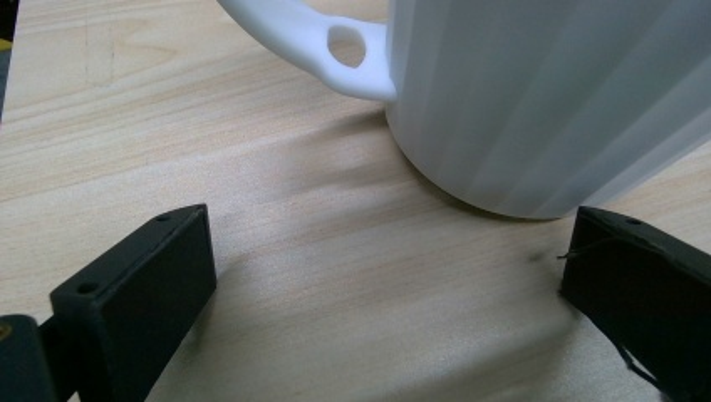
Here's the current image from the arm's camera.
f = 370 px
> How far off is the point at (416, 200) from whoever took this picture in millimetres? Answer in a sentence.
The camera is separated from the point at (416, 200) by 108 millimetres.
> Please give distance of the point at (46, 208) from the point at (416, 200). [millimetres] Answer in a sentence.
A straight line from the point at (46, 208) to the point at (416, 200) would be 110 millimetres long.
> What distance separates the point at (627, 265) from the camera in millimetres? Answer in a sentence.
The distance from the camera to the point at (627, 265) is 66 millimetres.
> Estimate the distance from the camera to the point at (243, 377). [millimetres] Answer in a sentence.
From the viewpoint of this photo, the point at (243, 377) is 87 millimetres away.
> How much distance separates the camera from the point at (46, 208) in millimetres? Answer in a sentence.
The estimated depth of the point at (46, 208) from the camera is 107 millimetres.
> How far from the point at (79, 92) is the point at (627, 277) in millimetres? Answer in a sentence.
Going straight from the point at (627, 277) to the point at (79, 92) covers 168 millimetres.
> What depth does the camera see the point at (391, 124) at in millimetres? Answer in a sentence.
The scene depth at the point at (391, 124) is 107 millimetres.
